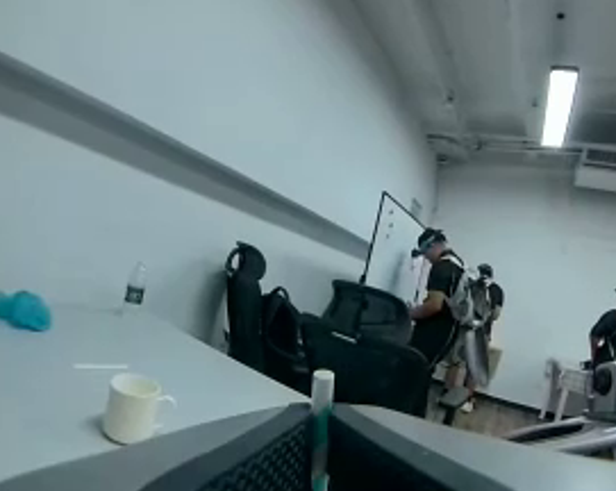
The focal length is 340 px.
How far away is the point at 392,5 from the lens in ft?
7.555

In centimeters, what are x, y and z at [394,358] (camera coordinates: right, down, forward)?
(26.4, 34.5, 100.0)

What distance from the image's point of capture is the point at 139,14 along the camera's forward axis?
1105 mm

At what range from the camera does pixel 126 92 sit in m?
1.141

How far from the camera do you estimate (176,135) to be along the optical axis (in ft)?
4.458

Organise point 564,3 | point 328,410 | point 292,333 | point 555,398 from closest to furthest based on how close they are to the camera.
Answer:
point 328,410 < point 292,333 < point 564,3 < point 555,398

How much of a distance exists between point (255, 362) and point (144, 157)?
41.97 inches

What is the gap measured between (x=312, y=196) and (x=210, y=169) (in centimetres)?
77.6

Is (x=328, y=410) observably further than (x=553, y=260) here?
No

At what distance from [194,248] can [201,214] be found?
0.592ft

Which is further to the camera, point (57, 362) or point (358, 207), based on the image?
point (358, 207)

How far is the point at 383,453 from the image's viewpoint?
0.078m

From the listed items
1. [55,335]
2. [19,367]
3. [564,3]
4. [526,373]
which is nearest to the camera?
[19,367]

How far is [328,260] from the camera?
2906 mm

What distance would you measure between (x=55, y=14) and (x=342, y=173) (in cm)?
204.5

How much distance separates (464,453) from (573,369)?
3.798m

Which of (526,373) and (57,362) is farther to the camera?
(526,373)

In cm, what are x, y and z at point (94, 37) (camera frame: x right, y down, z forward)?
(-75.4, -73.7, 99.0)

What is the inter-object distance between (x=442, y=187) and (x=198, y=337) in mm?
4234

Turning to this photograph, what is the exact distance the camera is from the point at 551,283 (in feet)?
12.962

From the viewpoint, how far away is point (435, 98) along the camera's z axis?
340.8 cm

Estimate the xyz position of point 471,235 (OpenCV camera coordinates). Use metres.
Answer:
(2.308, -0.148, 4.552)

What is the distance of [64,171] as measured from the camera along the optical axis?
112.3 cm
